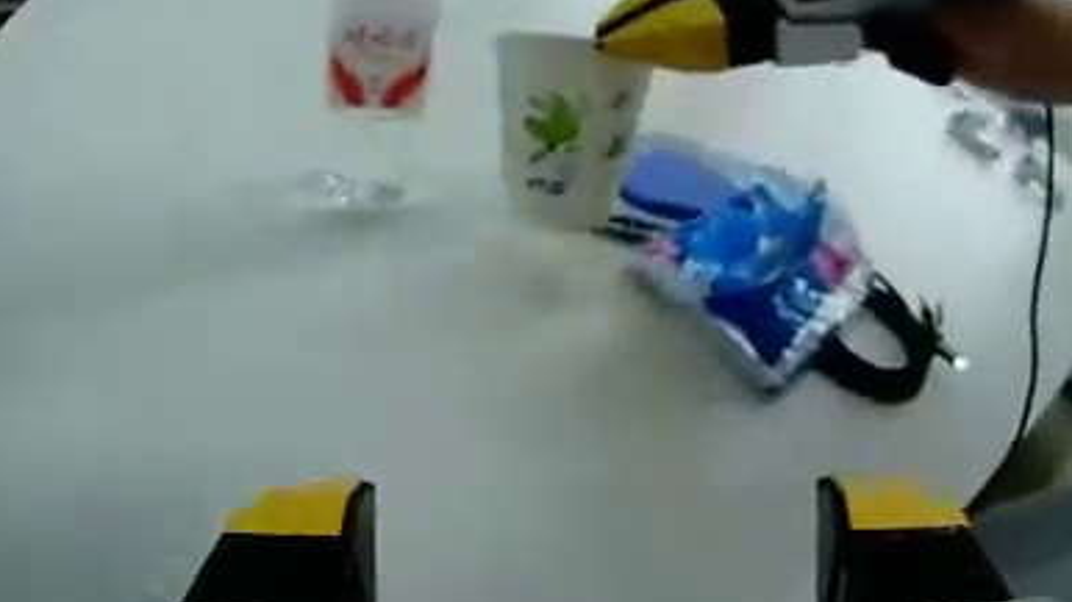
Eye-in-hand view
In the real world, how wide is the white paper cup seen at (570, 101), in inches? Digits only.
2.3
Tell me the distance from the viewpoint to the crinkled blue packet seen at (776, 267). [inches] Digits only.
12.1
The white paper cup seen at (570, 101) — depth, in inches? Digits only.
9.5
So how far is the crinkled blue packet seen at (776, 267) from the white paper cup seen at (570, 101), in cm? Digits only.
14.9
